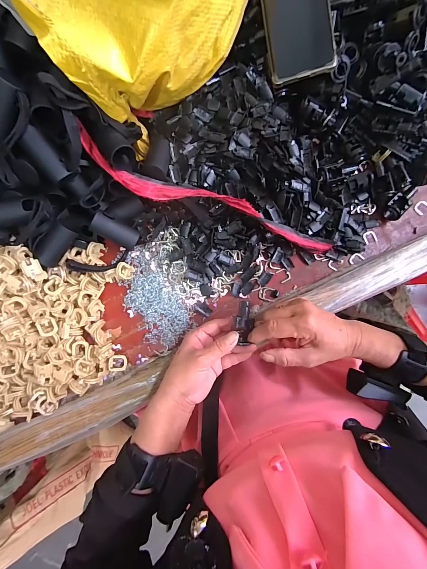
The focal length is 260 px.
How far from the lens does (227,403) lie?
1.239 ft

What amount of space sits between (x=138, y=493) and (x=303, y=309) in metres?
0.261

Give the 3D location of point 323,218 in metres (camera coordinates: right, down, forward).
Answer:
(0.151, -0.091, 0.354)

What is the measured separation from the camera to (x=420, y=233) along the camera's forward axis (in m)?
0.372

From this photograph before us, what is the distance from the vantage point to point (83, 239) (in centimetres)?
36.2

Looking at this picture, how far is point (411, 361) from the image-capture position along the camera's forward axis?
283 mm

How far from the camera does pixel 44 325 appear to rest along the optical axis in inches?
13.70

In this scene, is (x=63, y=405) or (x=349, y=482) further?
(x=63, y=405)

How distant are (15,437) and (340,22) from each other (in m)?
0.695

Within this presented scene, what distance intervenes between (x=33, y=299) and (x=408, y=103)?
0.548m

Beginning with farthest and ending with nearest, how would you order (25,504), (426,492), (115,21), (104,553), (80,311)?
1. (25,504)
2. (80,311)
3. (104,553)
4. (115,21)
5. (426,492)

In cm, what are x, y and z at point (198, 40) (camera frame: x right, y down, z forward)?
(-1.4, -24.1, 25.6)

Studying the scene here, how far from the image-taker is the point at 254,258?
14.63 inches

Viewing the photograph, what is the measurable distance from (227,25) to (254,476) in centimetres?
44.3

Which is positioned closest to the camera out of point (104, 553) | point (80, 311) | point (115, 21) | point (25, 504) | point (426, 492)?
point (426, 492)

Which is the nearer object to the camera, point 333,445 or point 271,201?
point 333,445

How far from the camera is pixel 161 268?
0.373 metres

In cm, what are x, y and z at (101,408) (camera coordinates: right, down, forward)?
(-15.3, 16.9, 35.4)

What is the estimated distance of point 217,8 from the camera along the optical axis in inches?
9.67

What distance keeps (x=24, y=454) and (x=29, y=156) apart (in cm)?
37.9

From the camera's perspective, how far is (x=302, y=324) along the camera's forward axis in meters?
0.272

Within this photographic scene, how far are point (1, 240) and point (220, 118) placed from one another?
32.1 centimetres
